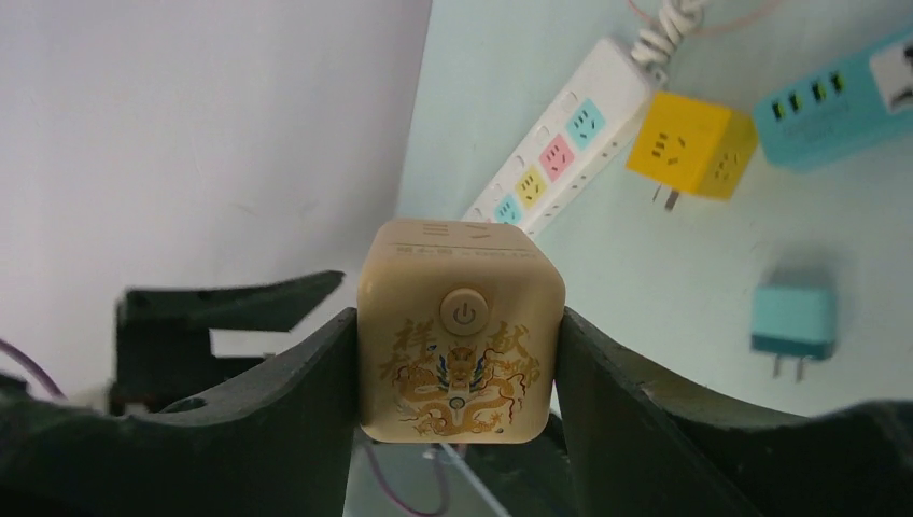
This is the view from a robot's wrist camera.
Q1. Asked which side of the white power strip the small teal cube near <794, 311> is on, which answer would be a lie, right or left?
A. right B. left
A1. B. left

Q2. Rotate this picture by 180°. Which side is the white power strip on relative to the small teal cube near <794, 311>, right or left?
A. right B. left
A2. A. right

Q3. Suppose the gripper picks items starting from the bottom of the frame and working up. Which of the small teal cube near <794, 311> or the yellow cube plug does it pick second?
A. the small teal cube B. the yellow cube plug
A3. B. the yellow cube plug

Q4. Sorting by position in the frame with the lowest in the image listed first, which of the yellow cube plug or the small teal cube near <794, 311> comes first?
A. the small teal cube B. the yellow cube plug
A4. A. the small teal cube

